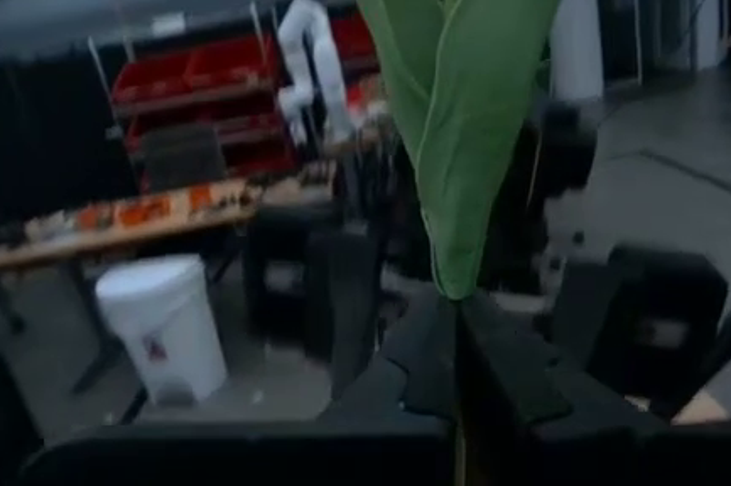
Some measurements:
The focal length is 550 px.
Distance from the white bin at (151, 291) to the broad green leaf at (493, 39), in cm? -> about 245.0 cm
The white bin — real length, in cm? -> about 66.5 cm
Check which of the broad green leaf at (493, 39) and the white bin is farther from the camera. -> the white bin
